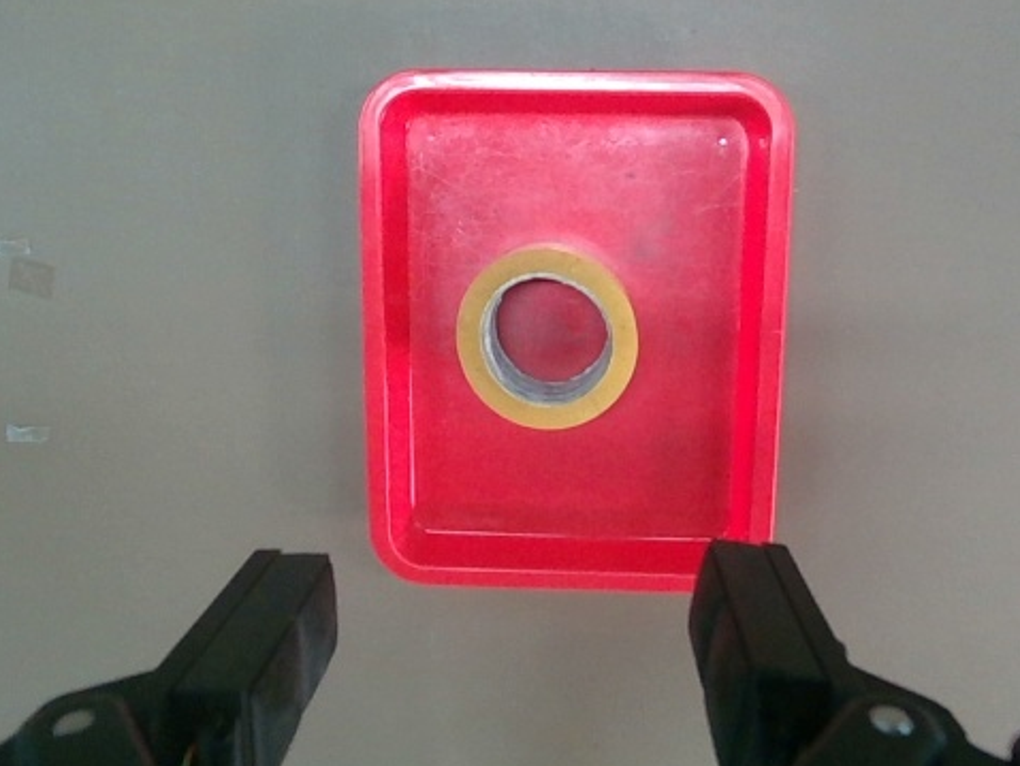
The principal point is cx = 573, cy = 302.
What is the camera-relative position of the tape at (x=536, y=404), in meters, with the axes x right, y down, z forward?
-0.022, 0.063, 0.507
